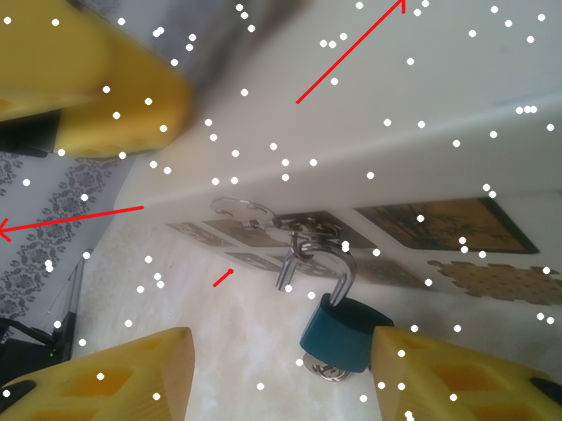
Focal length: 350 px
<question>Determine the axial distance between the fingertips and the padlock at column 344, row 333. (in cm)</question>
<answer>0.8 cm.</answer>
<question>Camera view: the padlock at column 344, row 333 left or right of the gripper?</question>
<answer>Right.</answer>
